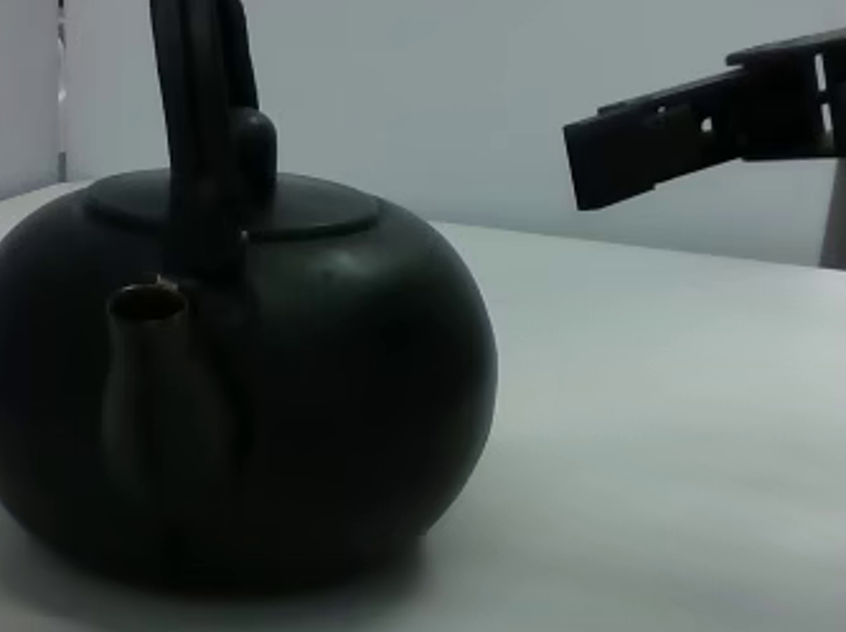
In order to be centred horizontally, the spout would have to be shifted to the right.
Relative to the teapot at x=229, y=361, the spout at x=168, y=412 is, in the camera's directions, 1.0 cm to the left, 1.1 cm down and 3.1 cm back.
